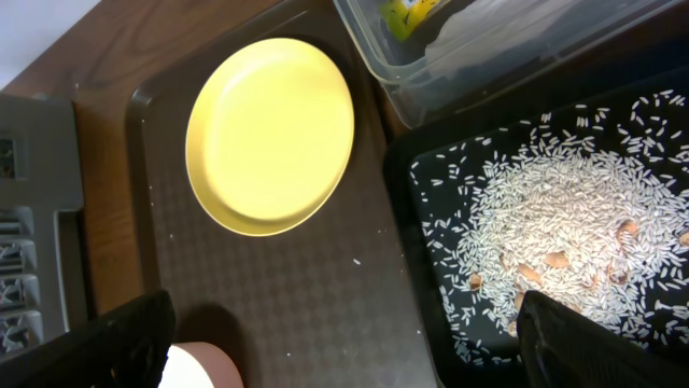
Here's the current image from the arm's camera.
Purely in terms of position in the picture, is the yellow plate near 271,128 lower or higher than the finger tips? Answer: In the picture, the yellow plate near 271,128 appears higher than the finger tips.
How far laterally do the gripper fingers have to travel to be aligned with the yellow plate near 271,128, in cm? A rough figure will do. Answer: 7 centimetres to the left, more or less.
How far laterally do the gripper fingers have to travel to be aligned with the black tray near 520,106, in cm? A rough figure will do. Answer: 13 centimetres to the right, more or less.
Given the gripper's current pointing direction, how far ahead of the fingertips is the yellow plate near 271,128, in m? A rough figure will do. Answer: I'd say 0.26 metres.
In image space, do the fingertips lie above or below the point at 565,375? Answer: The fingertips appear above the point at 565,375 in the photo.
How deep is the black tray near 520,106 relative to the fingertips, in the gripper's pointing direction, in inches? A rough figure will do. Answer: About 7 inches.
